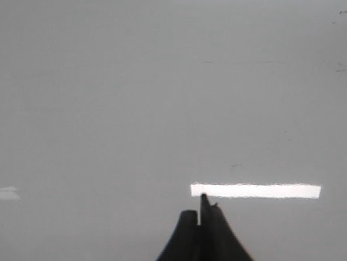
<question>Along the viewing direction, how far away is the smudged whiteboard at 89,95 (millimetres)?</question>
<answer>Looks like 361 mm.</answer>
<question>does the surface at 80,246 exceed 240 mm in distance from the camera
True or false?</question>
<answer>True</answer>
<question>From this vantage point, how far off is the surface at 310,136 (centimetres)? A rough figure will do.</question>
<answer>Its depth is about 32 cm.</answer>
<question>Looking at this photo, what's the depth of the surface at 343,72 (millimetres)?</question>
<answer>328 mm.</answer>
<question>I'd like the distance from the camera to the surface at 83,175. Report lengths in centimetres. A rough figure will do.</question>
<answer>I'd estimate 35 cm.</answer>
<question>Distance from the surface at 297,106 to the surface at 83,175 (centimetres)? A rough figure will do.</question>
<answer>roughly 20 cm</answer>
